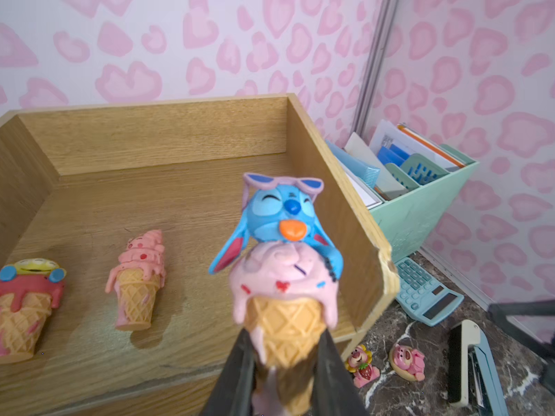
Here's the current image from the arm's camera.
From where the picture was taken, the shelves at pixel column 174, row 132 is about 30.4 centimeters away.
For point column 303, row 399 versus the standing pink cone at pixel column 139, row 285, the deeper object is the standing pink cone at pixel column 139, row 285.
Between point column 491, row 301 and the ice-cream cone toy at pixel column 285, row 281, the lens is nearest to the ice-cream cone toy at pixel column 285, row 281.
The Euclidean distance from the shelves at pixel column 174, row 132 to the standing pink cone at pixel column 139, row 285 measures 19.2 centimeters.
